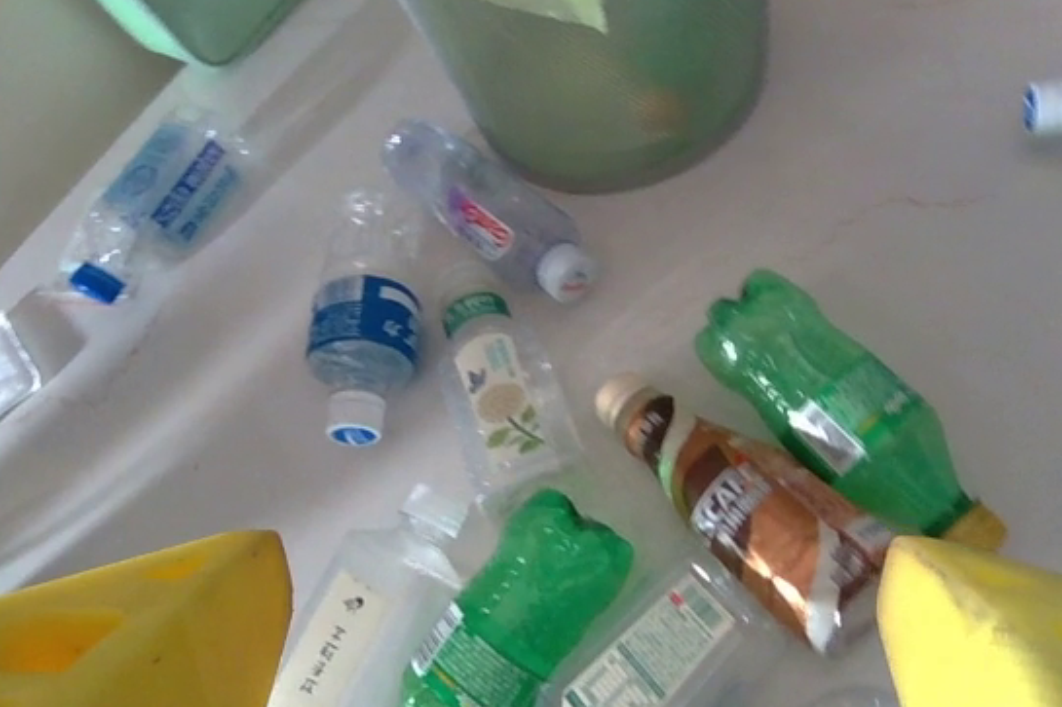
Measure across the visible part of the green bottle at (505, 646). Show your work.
True size ≈ 5.2 cm
Endpoints: (448, 609), (549, 675)
Size in the image = √((549 - 448)² + (675 - 609)²) = 121 px
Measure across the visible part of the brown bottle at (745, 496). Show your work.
True size ≈ 5.3 cm
Endpoints: (708, 543), (782, 450)
Size in the image = √((782 - 708)² + (543 - 450)²) = 119 px
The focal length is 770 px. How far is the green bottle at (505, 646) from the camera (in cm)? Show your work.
Depth = focal length × true size / size in the image = 770 × 5.2 / 121 = 33.1 cm
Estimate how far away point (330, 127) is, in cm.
61.8
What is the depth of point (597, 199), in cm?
50.9
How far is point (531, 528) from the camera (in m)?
0.344
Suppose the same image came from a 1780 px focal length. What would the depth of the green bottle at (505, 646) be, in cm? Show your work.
Depth = focal length × true size / size in the image = 1780 × 5.2 / 121 = 76.5 cm
